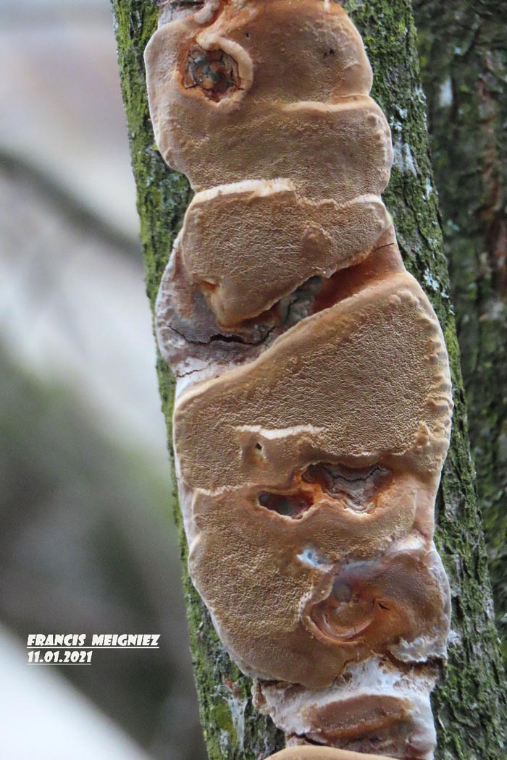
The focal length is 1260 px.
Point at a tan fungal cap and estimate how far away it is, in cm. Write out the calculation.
Position in the image: (327, 396)
Endpoints: (179, 457), (443, 348)
Size in the image = √((443 − 179)² + (457 − 348)²) = 286 px
Physical size ≈ 6.0 cm
Distance = focal length × physical size ÷ size in the image = 1260 × 6.0 ÷ 286 = 26.4 cm
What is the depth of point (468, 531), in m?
0.315
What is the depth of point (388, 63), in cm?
32.4
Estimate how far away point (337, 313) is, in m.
0.262
